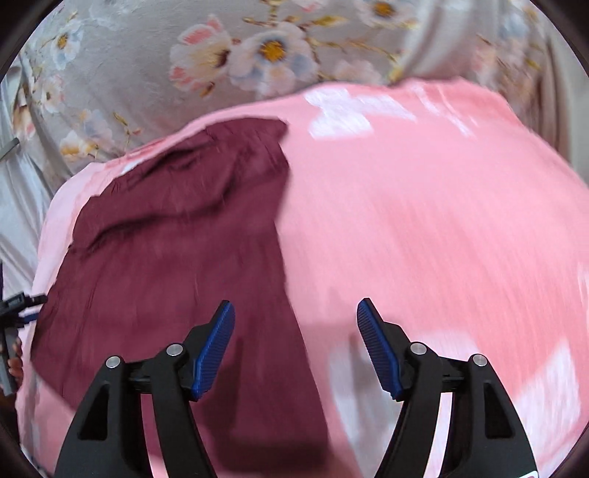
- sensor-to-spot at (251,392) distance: 0.116m.
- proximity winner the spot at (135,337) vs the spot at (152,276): The spot at (135,337).
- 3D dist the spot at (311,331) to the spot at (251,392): 0.056m.
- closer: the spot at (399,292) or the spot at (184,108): The spot at (399,292).
